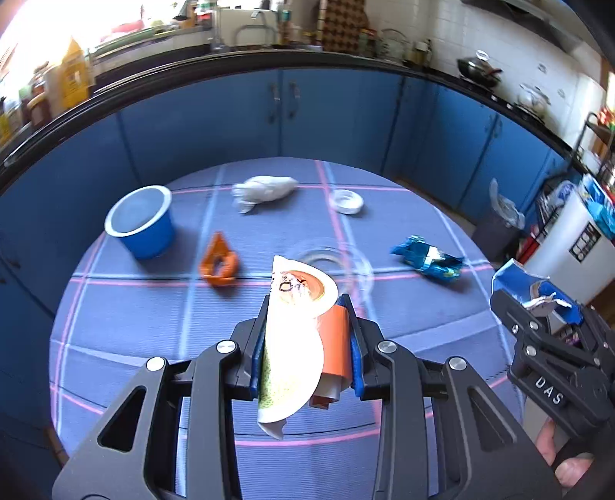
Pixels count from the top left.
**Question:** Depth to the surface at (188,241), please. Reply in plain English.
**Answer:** Roughly 258 millimeters.

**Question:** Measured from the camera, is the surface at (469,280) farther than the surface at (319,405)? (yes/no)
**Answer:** Yes.

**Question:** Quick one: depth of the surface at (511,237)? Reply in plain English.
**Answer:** Roughly 935 millimeters from the viewpoint.

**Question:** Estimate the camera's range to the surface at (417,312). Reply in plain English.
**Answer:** Roughly 217 millimeters.

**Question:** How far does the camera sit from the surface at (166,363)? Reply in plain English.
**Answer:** Roughly 63 millimeters.

